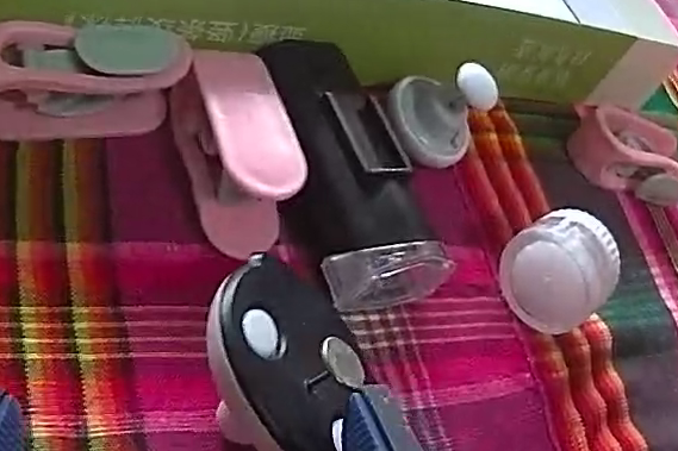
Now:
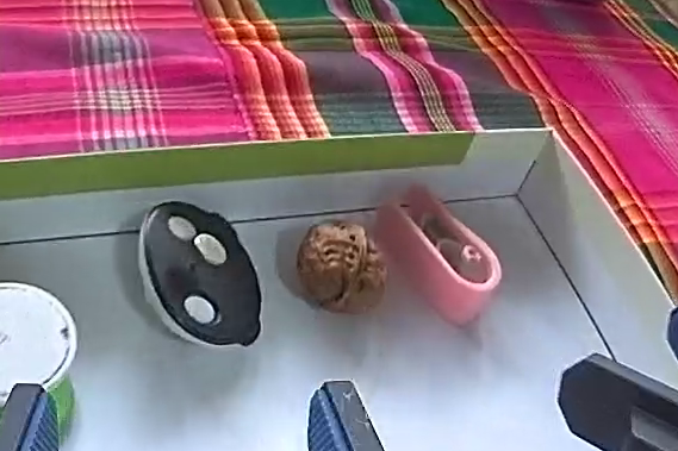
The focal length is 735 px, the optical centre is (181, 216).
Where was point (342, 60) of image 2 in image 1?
out of view
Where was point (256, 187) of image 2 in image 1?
out of view
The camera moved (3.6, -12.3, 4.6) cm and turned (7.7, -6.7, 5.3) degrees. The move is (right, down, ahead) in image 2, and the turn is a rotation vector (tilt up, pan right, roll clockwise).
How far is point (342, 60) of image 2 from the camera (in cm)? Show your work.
Same point in image 1: out of view, so can't triangulate
Estimated depth ≈ 31.6 cm
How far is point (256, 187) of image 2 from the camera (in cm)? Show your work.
Same point in image 1: out of view, so can't triangulate
Estimated depth ≈ 23.4 cm
